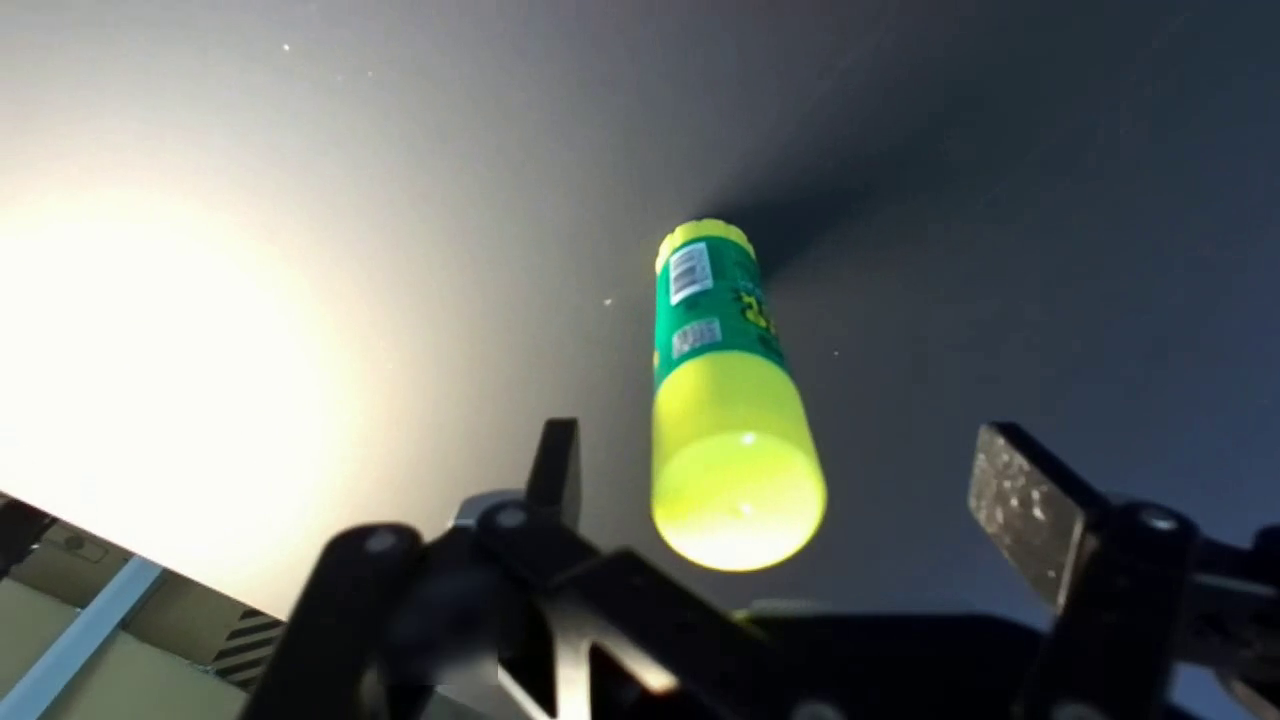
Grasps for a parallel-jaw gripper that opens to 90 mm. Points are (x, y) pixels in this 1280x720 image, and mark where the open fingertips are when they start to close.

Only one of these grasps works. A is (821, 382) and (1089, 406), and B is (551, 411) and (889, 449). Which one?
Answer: B

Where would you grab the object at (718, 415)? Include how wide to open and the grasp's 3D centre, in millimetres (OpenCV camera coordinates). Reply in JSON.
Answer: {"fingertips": [[601, 431], [851, 394]], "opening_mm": 52, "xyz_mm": [17, 10, 153]}

